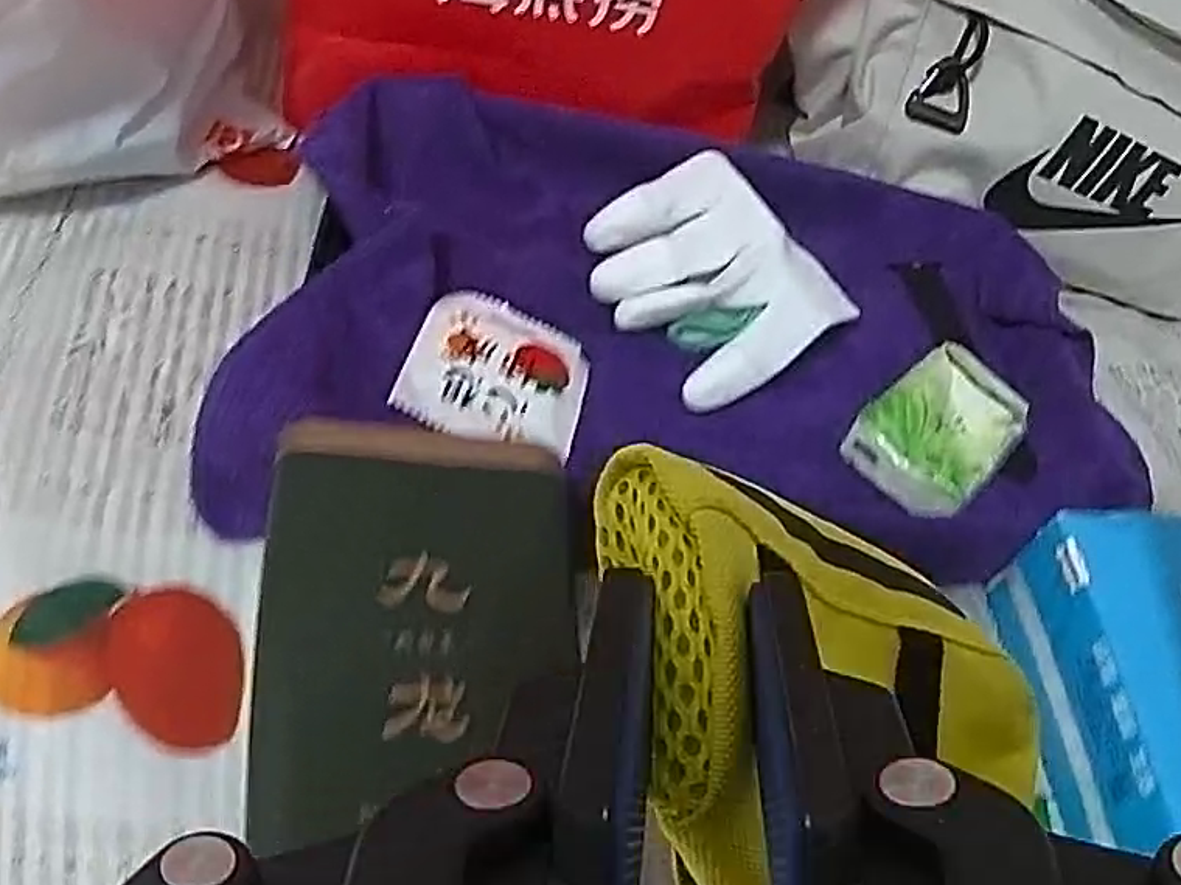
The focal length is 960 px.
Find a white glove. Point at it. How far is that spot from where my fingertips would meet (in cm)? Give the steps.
Where the fingertips would meet: at (694, 604), depth: about 13.1 cm
White glove: at (714, 274), depth: about 37.8 cm
Forward = object depth - fingertip depth = 37.8 - 13.1 = 24.7 cm
Right of the fingertips: about 0.7 cm
Down from the fingertips: about -6.7 cm
Straight-line distance = sqrt(forward^2 + right^2 + down^2) = sqrt(24.7^2 + 0.7^2 + (-6.7)^2) = 25.6 cm
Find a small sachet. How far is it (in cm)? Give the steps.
Pixel: (488, 374)
Opposite edges: (409, 351), (582, 393)
Size in pixels = sqrt((582 - 409)^2 + (393 - 351)^2) = 178 px
Physical size: about 6.4 cm
Depth = focal length * physical size / size in pixels = 960 * 6.4 / 178 = 34.5 cm
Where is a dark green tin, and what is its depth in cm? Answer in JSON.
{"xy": [387, 646], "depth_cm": 20.1}
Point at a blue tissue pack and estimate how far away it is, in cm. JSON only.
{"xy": [1164, 693], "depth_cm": 27.0}
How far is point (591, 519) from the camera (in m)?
0.273
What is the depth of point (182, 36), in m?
0.325
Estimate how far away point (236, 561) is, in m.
0.264
